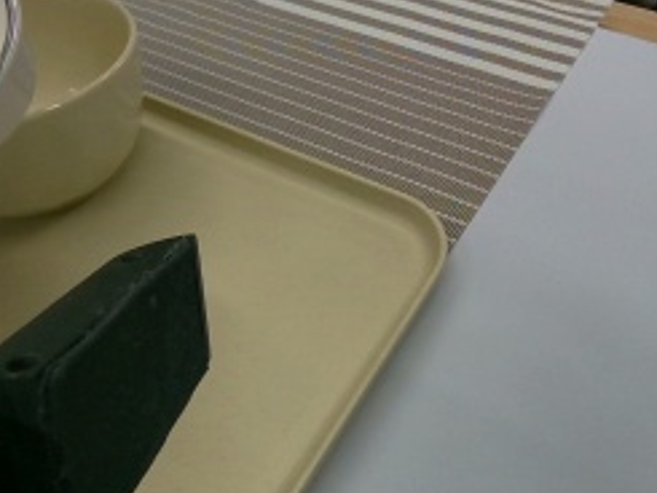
the surface at (92, 191) → the surface at (390, 488) length = 185 mm
distance from camera to the surface at (347, 60) = 362 mm
farther target (the surface at (626, 36), the surface at (132, 159)) = The surface at (626, 36)
viewer distance to the surface at (92, 191) = 280 mm
Euclidean the surface at (132, 159)–the surface at (256, 33) = 136 mm
the surface at (202, 146) z-depth = 308 mm
the surface at (256, 33) z-depth = 389 mm
lens-to-surface at (390, 488) distance = 190 mm
